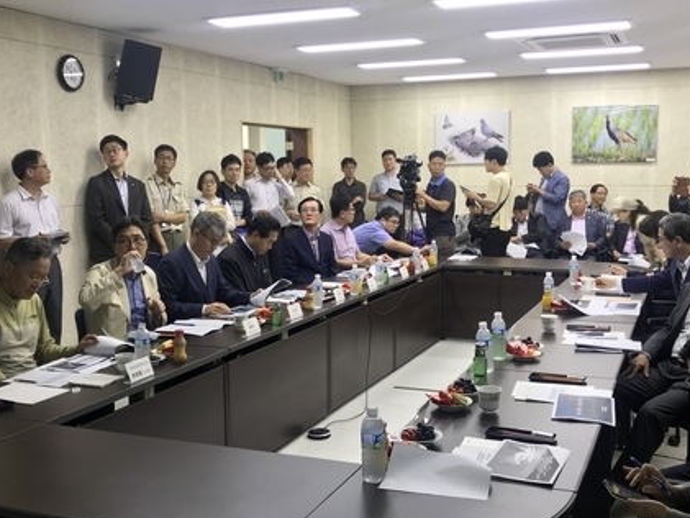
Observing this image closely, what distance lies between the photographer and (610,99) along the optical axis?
9.42 m

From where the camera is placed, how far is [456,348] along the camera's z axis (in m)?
5.98

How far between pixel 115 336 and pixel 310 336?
1.04 meters

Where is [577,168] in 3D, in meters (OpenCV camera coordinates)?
(3.01, -1.17, 9.65)

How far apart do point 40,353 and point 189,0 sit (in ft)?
9.50

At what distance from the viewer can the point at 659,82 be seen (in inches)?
362

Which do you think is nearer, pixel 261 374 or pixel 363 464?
pixel 363 464

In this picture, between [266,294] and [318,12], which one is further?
[318,12]

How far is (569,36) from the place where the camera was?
667 centimetres

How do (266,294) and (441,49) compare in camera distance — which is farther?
(441,49)

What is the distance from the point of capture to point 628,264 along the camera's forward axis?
19.2 feet

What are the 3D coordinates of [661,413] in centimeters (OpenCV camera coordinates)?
(134, 66, 315)

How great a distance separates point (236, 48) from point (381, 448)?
19.6ft

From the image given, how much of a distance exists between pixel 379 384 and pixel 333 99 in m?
6.04

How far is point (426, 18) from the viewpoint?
5862mm

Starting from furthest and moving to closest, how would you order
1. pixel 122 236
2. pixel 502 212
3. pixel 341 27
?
1. pixel 502 212
2. pixel 341 27
3. pixel 122 236

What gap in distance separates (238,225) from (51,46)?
2133 mm

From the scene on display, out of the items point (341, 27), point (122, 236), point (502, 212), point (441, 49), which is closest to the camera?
point (122, 236)

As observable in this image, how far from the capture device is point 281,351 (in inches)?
148

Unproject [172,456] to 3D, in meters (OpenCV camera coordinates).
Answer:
(-0.47, 0.54, 2.08)

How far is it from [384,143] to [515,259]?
4554 mm

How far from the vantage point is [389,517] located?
67.2 inches

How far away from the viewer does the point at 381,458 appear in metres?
1.90
